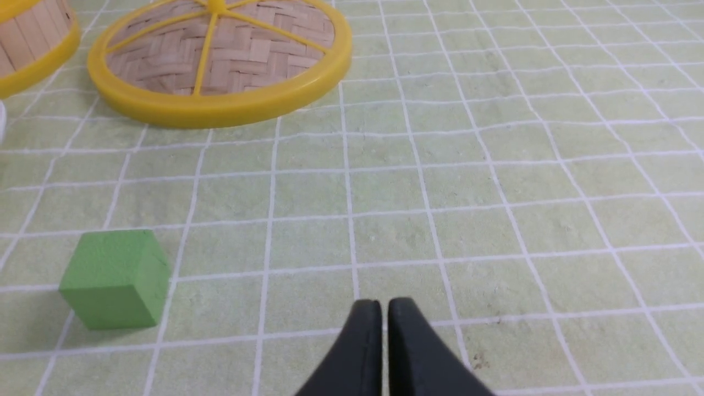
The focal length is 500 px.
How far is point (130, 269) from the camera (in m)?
0.231
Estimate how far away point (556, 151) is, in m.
0.345
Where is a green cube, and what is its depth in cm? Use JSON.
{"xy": [113, 287], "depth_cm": 22.6}
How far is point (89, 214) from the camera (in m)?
0.306
